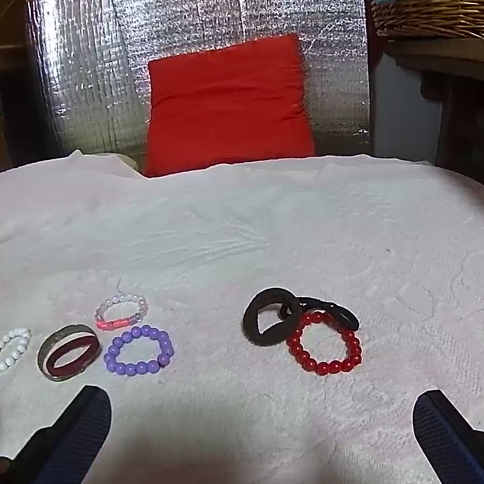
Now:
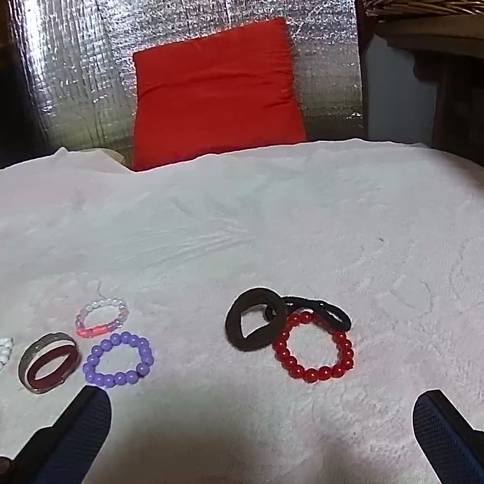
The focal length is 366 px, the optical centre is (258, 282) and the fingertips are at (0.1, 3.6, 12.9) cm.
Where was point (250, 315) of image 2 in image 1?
[266, 313]
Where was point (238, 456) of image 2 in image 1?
[256, 439]
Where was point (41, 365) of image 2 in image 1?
[61, 354]
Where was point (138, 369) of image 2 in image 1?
[159, 359]
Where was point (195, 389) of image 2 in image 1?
[215, 379]
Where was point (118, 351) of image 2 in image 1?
[138, 343]
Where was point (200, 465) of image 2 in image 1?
[220, 447]
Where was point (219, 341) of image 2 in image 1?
[237, 336]
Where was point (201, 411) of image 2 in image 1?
[221, 399]
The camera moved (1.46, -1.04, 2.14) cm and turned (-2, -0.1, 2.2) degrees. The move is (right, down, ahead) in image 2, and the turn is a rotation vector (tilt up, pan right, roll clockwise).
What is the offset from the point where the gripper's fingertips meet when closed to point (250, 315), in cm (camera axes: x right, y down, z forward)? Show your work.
Same point in image 1: (266, 313)
Lens distortion: small
With the camera's turn undone = (266, 313) rotated by (2, 0.1, -2.2) degrees = (268, 300)
Parallax in x = 268 - 250 = 18 px
Pixels from centre = 268 - 258 = 10 px
Depth = (focal length · move right - pixels from centre · move ahead) / parallax = (366 · 1.46 - 10 · 2.14) / 18 = (534.36 - 21.4) / 18 = 512.96 / 18 = 28.5 cm
Right of the camera = (x - centre x) · depth / focal length = (250 - 258) · 28.5 / 366 = -0.6 cm
Down from the camera = (y - centre y) · depth / focal length = (315 - 282) · 28.5 / 366 = 2.6 cm
Offset = (right, down, depth) - fingertips = (-0.6, 2.6, 28.5) - (0.1, 3.6, 12.9) = (-0.7, -1.0, 15.6) cm
Between the fingers? no
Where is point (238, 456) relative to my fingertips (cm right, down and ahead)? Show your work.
Same point in image 1: (256, 439)
Lens distortion: too large to triangulate
Estimated depth ≈ 19.4 cm
Right of the camera ≈ -1.2 cm
Down from the camera ≈ 10.1 cm
Offset = (right, down, depth) - fingertips = (-1.2, 10.1, 19.4) - (0.1, 3.6, 12.9) = (-1.3, 6.5, 6.5) cm
Between the fingers? no
